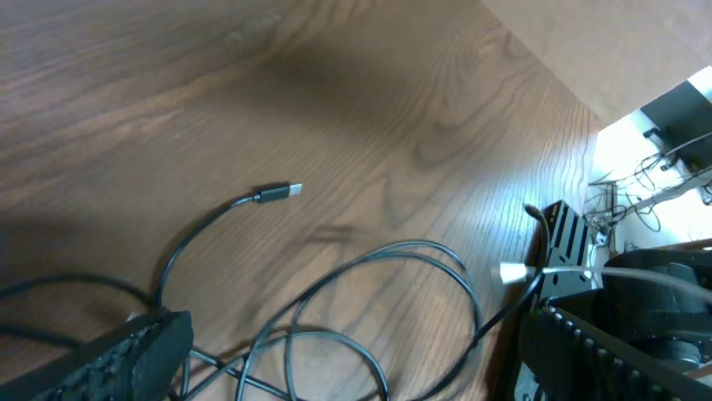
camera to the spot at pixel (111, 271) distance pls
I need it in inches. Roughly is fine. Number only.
10
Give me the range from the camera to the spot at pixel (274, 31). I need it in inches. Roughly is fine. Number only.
16
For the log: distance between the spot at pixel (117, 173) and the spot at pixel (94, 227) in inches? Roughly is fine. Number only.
2
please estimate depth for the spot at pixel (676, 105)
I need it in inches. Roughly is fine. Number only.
122
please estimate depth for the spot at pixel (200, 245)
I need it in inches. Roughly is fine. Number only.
11
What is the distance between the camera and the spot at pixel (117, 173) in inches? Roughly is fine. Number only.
11
